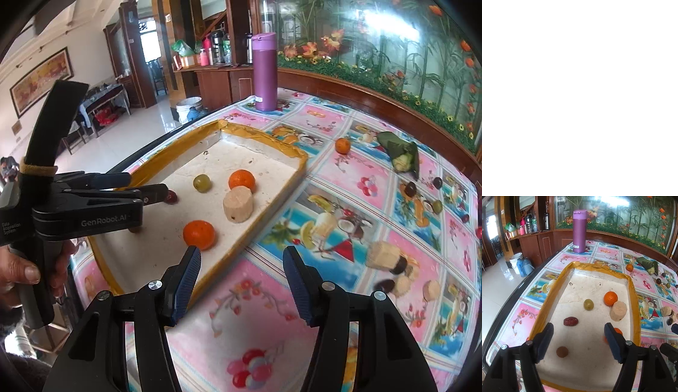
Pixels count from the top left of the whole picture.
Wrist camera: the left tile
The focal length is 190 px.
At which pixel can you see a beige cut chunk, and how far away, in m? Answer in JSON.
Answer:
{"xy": [238, 204], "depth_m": 0.207}

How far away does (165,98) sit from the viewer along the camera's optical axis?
3298mm

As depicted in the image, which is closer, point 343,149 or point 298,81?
point 343,149

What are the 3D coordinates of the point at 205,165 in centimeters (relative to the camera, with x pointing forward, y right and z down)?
(30.0, -5.7, -5.9)

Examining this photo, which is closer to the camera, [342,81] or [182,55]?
[342,81]

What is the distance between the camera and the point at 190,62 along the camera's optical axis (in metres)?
1.447

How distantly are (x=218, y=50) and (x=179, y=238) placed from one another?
1.828 m

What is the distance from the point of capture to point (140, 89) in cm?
274.1

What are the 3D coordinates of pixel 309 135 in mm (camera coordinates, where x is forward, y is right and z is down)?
(352, 146, -138)

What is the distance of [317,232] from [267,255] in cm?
6.8

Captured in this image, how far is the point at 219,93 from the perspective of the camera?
1.399m

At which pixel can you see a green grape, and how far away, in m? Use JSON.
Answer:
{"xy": [201, 183], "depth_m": 0.253}

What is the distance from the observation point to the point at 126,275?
7.16 inches

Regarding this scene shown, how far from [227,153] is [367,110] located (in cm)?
109.2

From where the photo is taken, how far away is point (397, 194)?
0.232m

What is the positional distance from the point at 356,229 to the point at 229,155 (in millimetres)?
233

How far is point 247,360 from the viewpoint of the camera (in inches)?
4.81

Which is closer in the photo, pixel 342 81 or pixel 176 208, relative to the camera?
pixel 176 208

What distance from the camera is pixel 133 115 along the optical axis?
2.882 m
